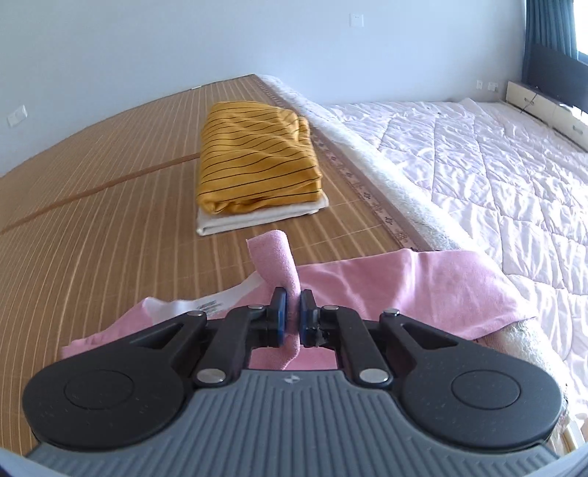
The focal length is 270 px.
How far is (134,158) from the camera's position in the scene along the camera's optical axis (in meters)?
0.578

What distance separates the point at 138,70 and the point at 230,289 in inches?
47.90

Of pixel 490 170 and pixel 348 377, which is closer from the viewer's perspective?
pixel 348 377

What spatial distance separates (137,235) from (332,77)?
1305mm

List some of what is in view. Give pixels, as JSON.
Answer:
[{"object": "sleeve cuff", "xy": [274, 257]}]

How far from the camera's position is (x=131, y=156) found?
0.592m

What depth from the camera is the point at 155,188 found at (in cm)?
45.9

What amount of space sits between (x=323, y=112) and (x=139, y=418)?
28.57 inches

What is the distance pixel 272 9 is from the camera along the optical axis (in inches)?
36.79

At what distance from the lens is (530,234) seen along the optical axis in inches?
25.21

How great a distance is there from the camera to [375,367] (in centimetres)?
6.4

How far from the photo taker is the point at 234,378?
0.206 feet

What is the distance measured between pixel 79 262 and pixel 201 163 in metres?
0.253

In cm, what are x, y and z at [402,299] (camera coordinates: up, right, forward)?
(-5.6, 10.1, 24.2)

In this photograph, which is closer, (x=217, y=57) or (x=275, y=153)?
(x=275, y=153)

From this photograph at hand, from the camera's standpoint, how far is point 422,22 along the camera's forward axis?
1105 millimetres

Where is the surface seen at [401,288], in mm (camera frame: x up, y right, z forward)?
(-47, 102, 251)

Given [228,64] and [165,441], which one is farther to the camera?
[228,64]
